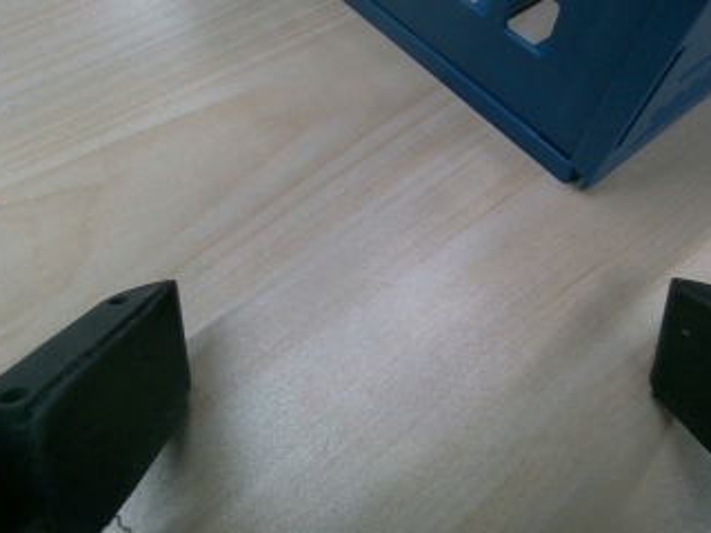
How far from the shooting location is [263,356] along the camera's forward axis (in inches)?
3.99

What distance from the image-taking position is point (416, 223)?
0.375ft

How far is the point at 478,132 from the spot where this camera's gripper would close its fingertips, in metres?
0.049

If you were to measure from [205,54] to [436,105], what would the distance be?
2.73 inches

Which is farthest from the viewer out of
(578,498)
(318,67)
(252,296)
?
(318,67)

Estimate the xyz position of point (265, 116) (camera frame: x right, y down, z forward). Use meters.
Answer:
(-0.024, -0.040, 0.131)

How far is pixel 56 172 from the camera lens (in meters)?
0.124

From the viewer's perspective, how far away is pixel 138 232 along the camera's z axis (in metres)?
0.116

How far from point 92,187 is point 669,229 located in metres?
0.141

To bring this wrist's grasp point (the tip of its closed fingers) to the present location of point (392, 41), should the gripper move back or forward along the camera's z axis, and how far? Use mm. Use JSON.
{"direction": "forward", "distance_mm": 28}

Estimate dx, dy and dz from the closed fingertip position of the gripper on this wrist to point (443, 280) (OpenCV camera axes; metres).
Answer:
(0.006, -0.004, -0.006)

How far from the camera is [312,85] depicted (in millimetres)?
135

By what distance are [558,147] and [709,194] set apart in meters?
0.041

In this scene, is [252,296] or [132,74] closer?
[252,296]

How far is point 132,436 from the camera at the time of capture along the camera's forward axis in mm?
70

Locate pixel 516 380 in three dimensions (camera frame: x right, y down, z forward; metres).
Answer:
(0.033, 0.023, 0.097)

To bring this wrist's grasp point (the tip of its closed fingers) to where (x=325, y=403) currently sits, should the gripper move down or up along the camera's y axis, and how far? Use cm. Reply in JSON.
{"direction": "down", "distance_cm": 2.0}

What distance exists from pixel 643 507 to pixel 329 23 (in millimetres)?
146

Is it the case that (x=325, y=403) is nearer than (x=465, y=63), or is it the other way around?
(x=325, y=403)

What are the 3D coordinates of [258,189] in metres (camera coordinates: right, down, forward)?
(-0.024, -0.019, 0.120)

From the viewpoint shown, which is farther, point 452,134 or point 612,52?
point 452,134

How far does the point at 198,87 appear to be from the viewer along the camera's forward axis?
0.447 feet

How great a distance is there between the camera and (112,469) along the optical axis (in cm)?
6.6

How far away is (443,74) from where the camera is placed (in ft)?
0.430

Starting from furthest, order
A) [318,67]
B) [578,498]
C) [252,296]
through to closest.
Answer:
[318,67]
[252,296]
[578,498]

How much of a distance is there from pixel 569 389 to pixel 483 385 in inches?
0.69
